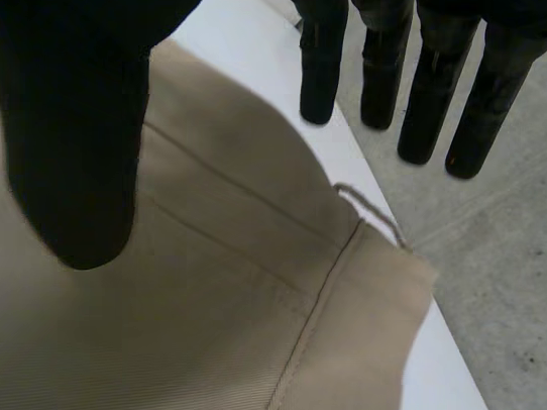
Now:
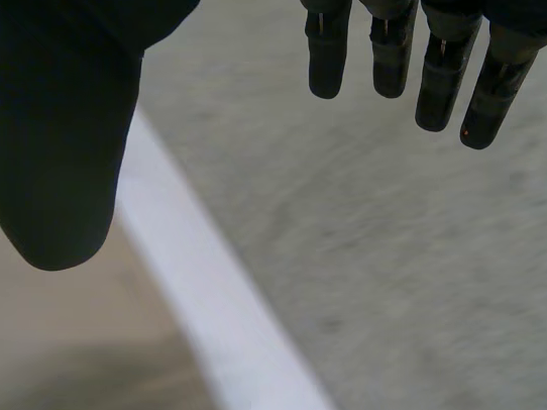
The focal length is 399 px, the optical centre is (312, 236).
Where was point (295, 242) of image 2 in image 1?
[491, 258]
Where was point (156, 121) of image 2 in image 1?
[353, 115]
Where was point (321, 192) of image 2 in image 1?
[533, 204]
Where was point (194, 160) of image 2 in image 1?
[386, 156]
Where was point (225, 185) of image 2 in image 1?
[417, 185]
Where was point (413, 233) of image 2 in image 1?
out of view
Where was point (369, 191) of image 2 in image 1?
out of view
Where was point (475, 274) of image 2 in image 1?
out of view
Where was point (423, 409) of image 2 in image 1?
out of view
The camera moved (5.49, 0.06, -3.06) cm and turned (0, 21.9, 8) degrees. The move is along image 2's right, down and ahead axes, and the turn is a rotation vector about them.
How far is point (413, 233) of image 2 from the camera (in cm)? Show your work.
Same point in image 1: out of view, so can't triangulate
Depth by eye ≈ 57.0 cm
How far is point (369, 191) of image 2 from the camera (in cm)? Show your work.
Same point in image 1: out of view, so can't triangulate
Depth by eye ≈ 59.6 cm
